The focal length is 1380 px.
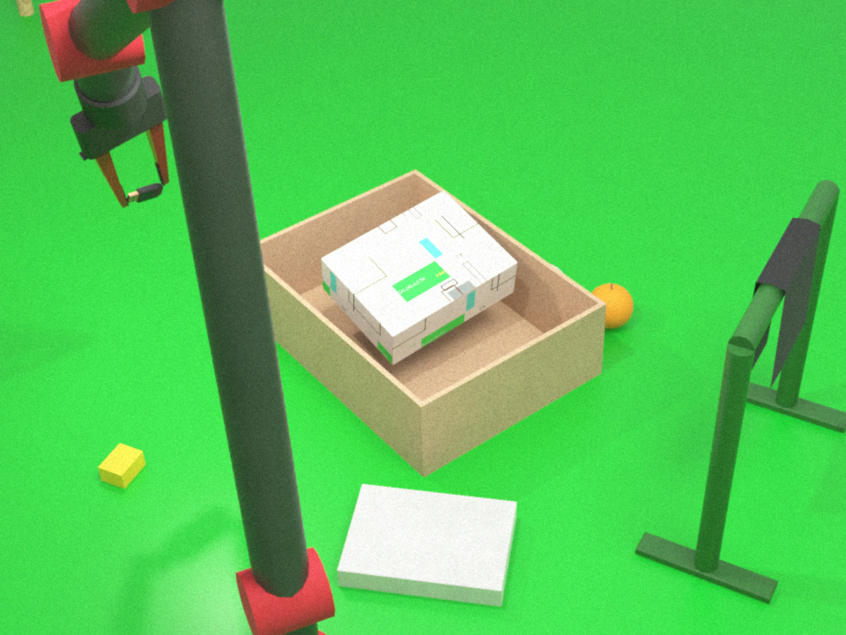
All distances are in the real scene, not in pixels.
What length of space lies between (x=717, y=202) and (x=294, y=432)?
2.586 feet

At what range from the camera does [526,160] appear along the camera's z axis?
223.9 cm

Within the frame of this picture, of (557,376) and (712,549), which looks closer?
(712,549)

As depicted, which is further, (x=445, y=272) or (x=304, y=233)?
(x=304, y=233)

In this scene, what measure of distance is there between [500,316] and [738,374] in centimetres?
60.4

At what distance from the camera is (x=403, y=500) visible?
164.1 cm

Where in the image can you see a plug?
(145, 193)

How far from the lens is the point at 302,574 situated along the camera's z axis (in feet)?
4.441

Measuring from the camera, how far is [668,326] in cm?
191.4

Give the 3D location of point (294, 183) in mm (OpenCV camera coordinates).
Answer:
(-205, -213, 2206)

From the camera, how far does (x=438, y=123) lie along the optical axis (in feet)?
7.657

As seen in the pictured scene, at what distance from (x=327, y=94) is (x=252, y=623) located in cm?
125.1

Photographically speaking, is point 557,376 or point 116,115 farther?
point 557,376

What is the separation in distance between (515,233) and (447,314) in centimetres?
34.5

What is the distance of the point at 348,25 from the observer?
8.551 feet

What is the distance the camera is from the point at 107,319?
6.425 feet

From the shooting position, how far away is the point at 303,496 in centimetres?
168.9

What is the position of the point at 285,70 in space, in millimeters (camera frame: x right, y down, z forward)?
(-246, -444, 2483)
